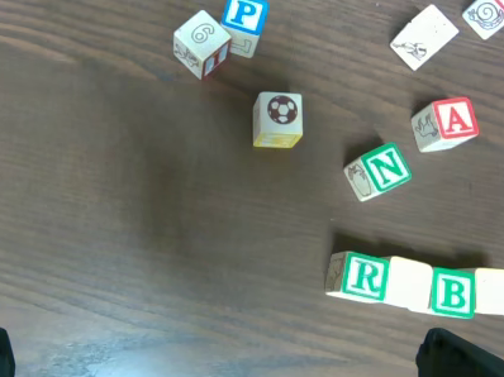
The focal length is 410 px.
Pulling a string tight with the blue-lettered cube seen at 247,9 as the anchor and the block seen at 429,30 as the far end, which way does it stretch in the image, left or right? Right.
If the image is given a quarter turn counterclockwise, would the blue-lettered cube seen at 247,9 end up above or below the block seen at 429,30? Below.
